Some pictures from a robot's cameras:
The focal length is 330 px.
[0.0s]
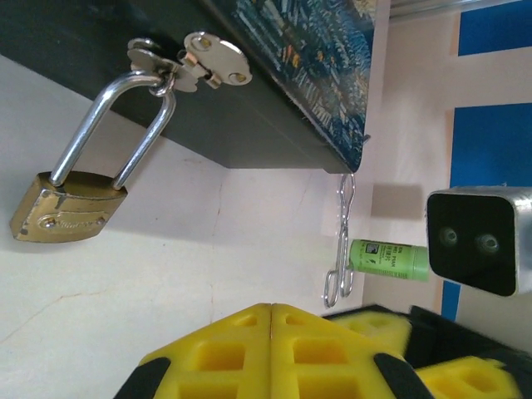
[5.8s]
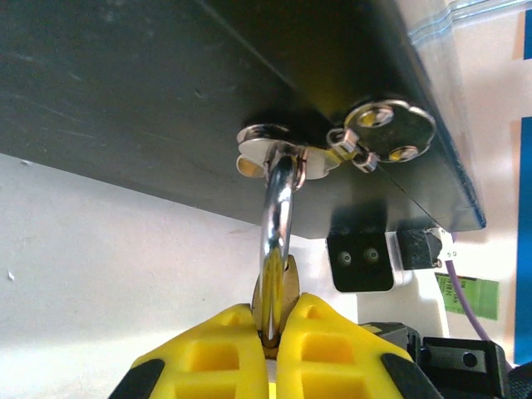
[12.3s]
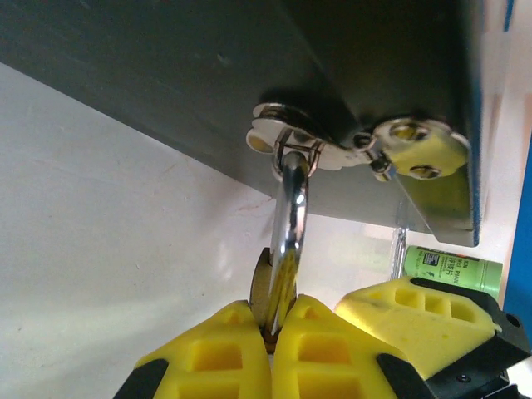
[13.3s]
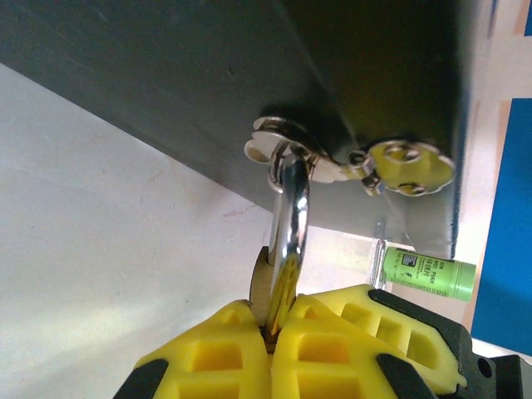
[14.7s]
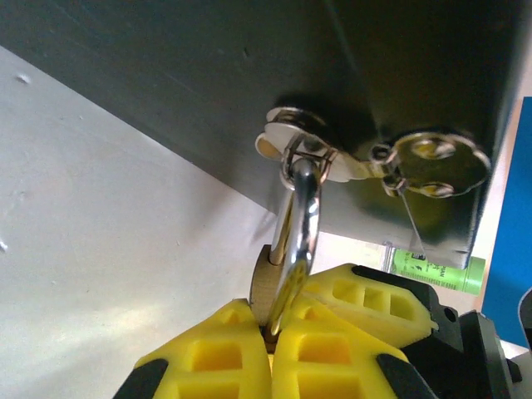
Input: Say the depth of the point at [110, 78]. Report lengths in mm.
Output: 65 mm
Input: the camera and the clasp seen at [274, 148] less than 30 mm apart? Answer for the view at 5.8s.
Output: no
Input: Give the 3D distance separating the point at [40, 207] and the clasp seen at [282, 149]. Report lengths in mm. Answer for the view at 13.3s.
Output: 62 mm
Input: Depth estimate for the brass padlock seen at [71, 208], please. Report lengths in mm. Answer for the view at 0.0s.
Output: 109 mm
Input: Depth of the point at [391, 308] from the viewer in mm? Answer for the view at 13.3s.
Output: 118 mm
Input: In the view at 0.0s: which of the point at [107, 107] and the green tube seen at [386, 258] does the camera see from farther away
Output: the green tube seen at [386, 258]
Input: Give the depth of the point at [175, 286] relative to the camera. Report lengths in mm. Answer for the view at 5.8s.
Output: 151 mm
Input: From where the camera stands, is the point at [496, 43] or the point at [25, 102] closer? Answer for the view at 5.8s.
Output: the point at [25, 102]
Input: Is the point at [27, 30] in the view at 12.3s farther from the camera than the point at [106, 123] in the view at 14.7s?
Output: no
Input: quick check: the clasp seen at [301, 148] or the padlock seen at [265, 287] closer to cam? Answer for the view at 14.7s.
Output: the clasp
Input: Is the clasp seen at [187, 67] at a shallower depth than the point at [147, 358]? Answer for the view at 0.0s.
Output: no
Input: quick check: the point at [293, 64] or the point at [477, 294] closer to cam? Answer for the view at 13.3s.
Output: the point at [293, 64]
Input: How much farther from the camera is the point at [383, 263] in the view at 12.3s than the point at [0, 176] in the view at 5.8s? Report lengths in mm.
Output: 255 mm
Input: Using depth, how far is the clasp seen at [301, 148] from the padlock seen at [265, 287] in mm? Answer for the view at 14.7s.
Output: 43 mm
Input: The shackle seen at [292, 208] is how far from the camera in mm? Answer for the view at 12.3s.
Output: 68 mm
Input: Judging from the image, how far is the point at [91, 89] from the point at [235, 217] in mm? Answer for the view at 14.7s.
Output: 78 mm
